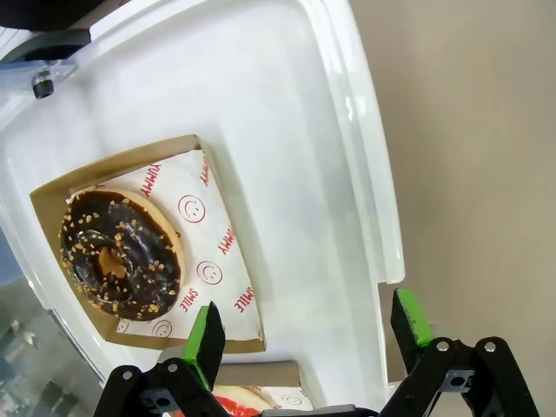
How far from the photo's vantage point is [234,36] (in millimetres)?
139

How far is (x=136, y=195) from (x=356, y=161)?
12.2 cm

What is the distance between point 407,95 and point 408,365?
0.126 m

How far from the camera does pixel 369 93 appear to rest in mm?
124

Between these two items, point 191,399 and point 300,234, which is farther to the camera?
point 300,234

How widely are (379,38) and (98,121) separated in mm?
168

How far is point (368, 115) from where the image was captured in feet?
0.418

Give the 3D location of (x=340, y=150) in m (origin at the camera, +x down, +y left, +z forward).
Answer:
(-0.031, -0.031, 0.154)

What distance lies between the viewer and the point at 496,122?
13.9 cm

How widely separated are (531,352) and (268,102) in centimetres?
29.6

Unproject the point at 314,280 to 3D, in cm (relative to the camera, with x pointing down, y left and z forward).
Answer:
(4.1, -2.3, 18.8)

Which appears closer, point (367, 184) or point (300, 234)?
point (367, 184)

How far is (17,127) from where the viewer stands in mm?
172

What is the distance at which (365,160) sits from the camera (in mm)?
136

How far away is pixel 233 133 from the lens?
16.0cm

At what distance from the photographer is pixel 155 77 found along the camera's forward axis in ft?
0.500

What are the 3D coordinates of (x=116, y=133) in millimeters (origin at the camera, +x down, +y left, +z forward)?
(-48, 97, 170)

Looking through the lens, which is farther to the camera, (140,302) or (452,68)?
(140,302)

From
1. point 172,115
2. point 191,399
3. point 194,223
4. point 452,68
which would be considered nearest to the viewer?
point 191,399

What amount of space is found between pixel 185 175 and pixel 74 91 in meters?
0.094

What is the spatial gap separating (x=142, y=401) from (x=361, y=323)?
14.8 cm

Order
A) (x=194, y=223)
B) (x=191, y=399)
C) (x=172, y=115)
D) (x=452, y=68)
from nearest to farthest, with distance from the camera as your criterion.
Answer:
(x=191, y=399), (x=452, y=68), (x=172, y=115), (x=194, y=223)

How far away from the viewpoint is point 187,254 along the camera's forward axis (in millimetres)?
194
